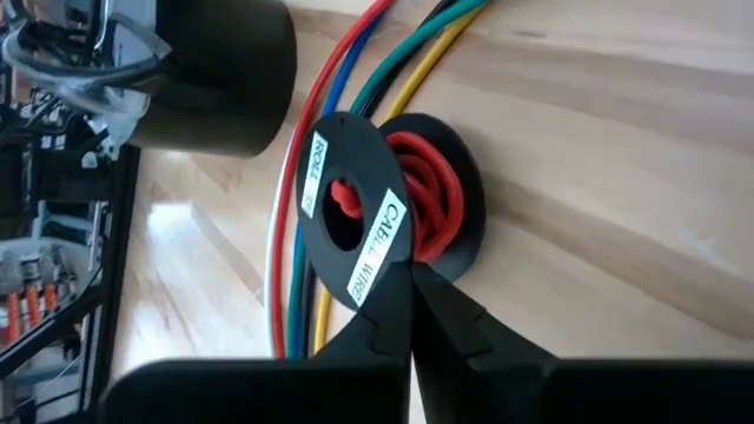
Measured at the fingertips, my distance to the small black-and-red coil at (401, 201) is 21 mm.
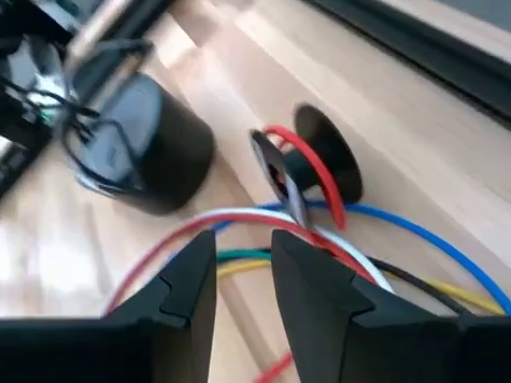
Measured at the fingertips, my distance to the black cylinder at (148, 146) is 160 mm.
